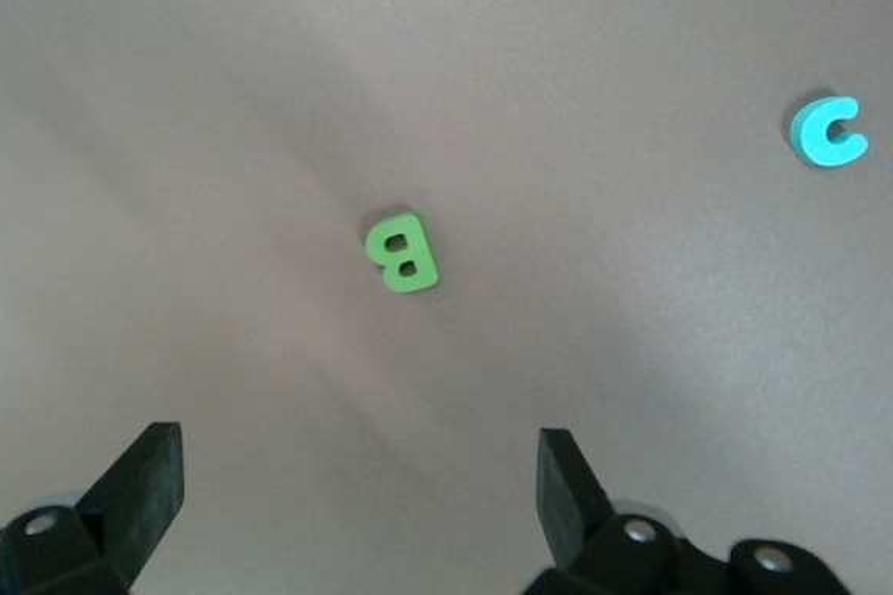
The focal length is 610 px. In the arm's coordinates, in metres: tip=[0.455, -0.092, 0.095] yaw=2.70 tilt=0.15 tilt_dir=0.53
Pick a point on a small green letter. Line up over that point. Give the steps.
Small green letter: pixel (399, 248)
Spot straight below the gripper: (395, 320)
Error right in the image ≈ 0.003 m
Error up in the image ≈ 0.033 m
Image right, in the arm's axes = (cos(yaw), sin(yaw)) = (cos(2.70), sin(2.70)) = (-0.904, 0.427)
Image up, in the arm's axes = (-sin(yaw), cos(yaw)) = (-0.427, -0.904)
Move = error right * image right + error up * image up = 0.003 * (-0.904, 0.427) + 0.033 * (-0.427, -0.904) = (-0.017, -0.029) m
New position = tip + move = (0.455, -0.092) + (-0.017, -0.029) = (0.438, -0.121) m
Length of the move = sqrt((-0.017)^2 + (-0.029)^2) = 0.034 m
Lined up to begin with (within 0.02 m)? 0.034 >= 0.02, so no
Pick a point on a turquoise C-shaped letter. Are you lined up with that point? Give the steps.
Turquoise C-shaped letter: pixel (811, 142)
Spot straight below the gripper: (395, 320)
Error right in the image ≈ 0.159 m
Error up in the image ≈ 0.076 m
Image right, in the arm's axes = (cos(yaw), sin(yaw)) = (cos(2.70), sin(2.70)) = (-0.904, 0.427)
Image up, in the arm's axes = (-sin(yaw), cos(yaw)) = (-0.427, -0.904)
Move = error right * image right + error up * image up = 0.159 * (-0.904, 0.427) + 0.076 * (-0.427, -0.904) = (-0.176, -0.001) m
New position = tip + move = (0.455, -0.092) + (-0.176, -0.001) = (0.279, -0.093) m
Length of the move = sqrt((-0.176)^2 + (-0.001)^2) = 0.176 m
Lined up (within 0.02 m)? 0.176 >= 0.02, so no
